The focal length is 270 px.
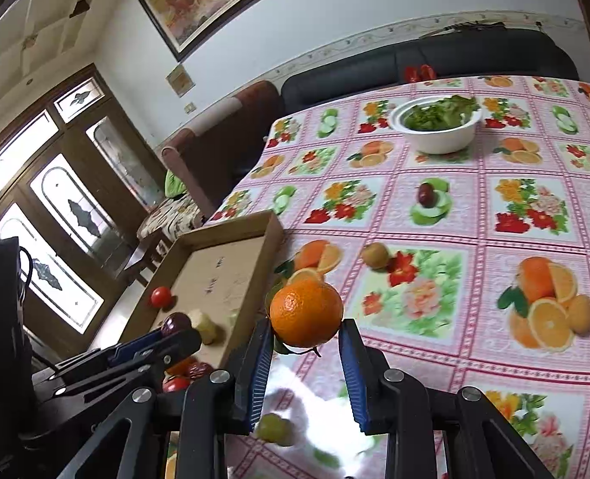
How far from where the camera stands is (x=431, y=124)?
314mm

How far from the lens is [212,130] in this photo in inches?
55.70

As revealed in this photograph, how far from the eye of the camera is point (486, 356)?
14.1 cm

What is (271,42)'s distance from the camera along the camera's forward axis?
1541 mm

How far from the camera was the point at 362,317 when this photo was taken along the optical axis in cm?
22.1

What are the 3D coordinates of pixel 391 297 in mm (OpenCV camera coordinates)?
(86, 51, 221)

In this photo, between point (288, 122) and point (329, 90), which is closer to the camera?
point (288, 122)

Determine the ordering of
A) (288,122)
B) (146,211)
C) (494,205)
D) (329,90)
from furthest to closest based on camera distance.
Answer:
(146,211), (329,90), (288,122), (494,205)

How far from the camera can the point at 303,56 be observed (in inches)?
60.79

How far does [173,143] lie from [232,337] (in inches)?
53.45

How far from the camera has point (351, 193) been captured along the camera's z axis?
36.5 centimetres

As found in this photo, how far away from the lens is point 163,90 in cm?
227.6

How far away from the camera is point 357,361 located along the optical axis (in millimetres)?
85

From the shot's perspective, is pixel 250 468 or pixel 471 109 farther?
pixel 471 109

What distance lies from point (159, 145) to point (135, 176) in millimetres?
514

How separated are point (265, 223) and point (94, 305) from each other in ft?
10.529

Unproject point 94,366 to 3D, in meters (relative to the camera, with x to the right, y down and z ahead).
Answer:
(-0.146, 0.087, 0.133)

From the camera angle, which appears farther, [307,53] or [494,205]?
[307,53]

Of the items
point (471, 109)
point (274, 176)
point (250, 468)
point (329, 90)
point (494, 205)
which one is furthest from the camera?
point (329, 90)

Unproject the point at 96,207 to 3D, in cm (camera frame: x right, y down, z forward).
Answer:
(-232.7, -42.5, 244.6)

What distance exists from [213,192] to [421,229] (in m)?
1.405

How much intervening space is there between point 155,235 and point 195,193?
24.04 inches

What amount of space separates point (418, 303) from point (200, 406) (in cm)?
19.4
